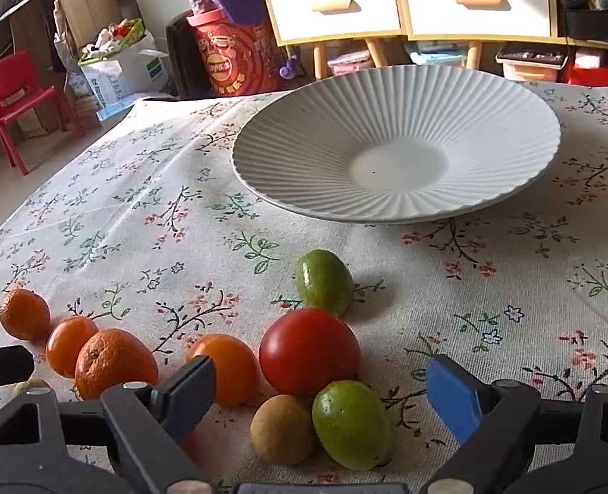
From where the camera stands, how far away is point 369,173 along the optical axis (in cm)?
29.1

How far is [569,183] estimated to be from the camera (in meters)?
0.240

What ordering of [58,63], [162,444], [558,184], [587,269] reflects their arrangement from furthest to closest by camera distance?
1. [58,63]
2. [558,184]
3. [587,269]
4. [162,444]

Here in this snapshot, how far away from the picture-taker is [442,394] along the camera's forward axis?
0.109 m

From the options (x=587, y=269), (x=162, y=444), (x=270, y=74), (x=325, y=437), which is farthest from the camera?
(x=270, y=74)

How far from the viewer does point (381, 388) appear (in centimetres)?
17.2

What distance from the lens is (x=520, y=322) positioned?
177 millimetres

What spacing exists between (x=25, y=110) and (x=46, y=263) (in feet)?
5.455

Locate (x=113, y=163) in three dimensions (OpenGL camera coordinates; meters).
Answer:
(-0.206, 0.091, -0.443)

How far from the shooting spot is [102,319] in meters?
0.255

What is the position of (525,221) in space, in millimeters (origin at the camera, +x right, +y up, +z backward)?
(123, 15, -226)

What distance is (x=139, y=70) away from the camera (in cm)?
149.7

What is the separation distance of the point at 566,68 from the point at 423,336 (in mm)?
1083

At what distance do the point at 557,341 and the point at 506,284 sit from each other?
0.041 m

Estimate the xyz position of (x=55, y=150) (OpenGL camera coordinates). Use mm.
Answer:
(-1092, 426, -1694)

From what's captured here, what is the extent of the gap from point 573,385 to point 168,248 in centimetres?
25.3

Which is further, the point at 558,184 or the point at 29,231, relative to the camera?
the point at 29,231

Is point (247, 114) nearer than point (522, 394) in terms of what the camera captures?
No

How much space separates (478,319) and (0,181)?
2.073 metres

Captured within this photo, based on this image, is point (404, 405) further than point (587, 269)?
No

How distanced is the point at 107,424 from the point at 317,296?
0.434 feet

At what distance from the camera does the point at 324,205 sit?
234 millimetres

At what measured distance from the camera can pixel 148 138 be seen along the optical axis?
0.469 m
